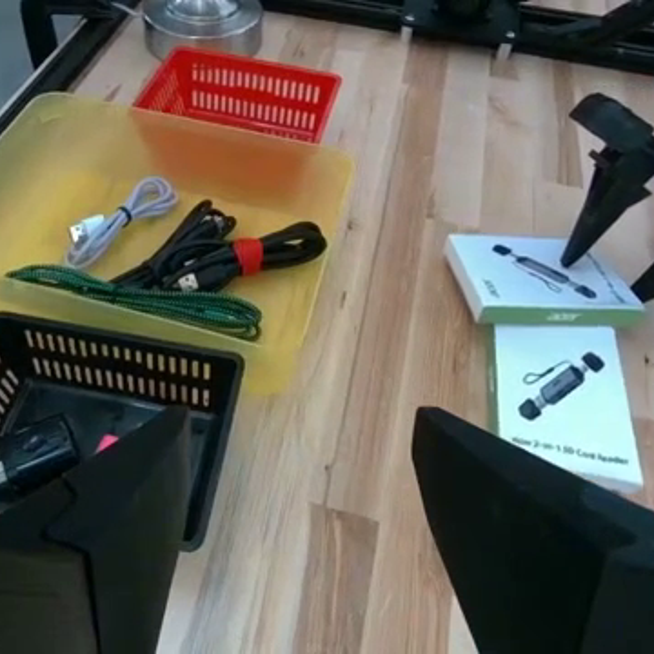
how far is the black basket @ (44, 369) away from the gripper tips
Answer in m.
Approx. 0.292 m
fingertips to the yellow bin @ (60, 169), forward component along the approach axis only, in m?
Approx. 0.405 m
Tell me whether the yellow bin is left or right of the end effector.
Left
